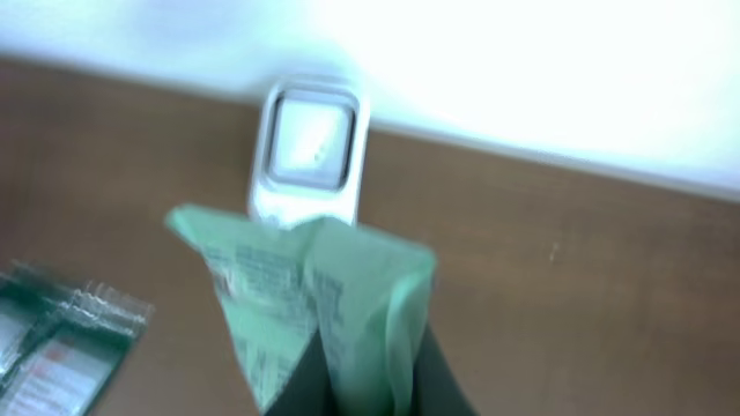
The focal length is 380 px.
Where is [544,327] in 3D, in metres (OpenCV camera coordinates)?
(0.162, 0.111, 0.341)

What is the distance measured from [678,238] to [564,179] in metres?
0.12

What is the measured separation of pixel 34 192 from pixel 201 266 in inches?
7.71

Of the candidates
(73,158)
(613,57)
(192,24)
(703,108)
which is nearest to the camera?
(613,57)

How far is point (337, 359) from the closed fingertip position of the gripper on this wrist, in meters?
0.03

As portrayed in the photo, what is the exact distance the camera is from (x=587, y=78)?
0.28 metres

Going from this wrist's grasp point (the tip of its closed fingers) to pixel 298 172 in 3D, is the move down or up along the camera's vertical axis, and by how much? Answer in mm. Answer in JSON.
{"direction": "up", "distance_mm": 63}

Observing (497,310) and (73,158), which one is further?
(73,158)

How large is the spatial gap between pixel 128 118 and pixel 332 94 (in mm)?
252

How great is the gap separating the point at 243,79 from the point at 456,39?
219 millimetres

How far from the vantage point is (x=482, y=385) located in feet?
1.06

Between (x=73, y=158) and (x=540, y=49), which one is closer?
(x=540, y=49)

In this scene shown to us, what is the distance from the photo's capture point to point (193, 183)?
384mm

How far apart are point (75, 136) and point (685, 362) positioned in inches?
25.19

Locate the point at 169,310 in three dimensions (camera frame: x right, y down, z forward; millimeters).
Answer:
(-179, 94, 339)

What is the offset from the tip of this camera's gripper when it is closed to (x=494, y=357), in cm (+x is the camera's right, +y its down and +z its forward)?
(11.3, 9.9, 23.6)

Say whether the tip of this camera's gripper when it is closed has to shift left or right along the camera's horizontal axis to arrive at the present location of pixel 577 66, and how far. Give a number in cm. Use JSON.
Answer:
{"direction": "right", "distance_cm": 15.7}

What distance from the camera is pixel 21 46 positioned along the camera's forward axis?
1.366 feet

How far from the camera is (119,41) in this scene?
37.0 cm

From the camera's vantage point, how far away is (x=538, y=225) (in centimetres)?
37.7

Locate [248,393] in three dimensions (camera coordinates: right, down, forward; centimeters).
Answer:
(-10.0, 15.8, 31.6)

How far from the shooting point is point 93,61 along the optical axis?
1.353ft

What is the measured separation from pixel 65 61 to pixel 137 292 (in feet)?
0.95

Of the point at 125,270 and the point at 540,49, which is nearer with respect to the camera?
the point at 540,49

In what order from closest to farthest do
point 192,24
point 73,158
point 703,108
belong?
point 703,108, point 192,24, point 73,158

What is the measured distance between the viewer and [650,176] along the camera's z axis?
38.3cm

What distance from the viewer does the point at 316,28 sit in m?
0.30
